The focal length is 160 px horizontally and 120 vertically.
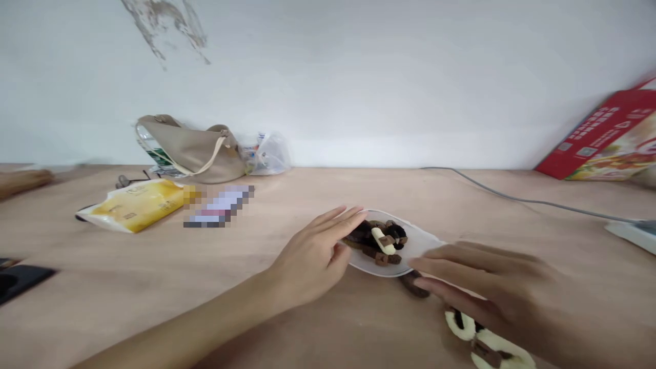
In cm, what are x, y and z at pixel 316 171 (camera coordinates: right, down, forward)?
(-6.5, -5.9, 55.6)

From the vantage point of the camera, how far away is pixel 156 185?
376 millimetres

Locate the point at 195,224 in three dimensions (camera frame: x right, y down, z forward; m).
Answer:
(-0.313, 0.120, 0.361)

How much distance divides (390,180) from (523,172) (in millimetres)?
485

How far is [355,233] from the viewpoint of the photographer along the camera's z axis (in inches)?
10.16

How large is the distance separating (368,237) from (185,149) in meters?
0.485

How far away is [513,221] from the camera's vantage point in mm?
332

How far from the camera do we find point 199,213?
370 millimetres

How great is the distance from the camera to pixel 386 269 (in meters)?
0.210

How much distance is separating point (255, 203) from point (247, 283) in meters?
0.287

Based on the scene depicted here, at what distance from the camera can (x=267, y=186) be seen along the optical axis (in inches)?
18.32

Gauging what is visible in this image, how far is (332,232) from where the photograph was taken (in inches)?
6.45

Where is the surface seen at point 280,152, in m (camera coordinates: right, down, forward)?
(-0.173, -0.135, 0.506)

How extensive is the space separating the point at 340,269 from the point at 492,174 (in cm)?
68.7

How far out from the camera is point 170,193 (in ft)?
1.241

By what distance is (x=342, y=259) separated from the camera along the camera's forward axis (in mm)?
161
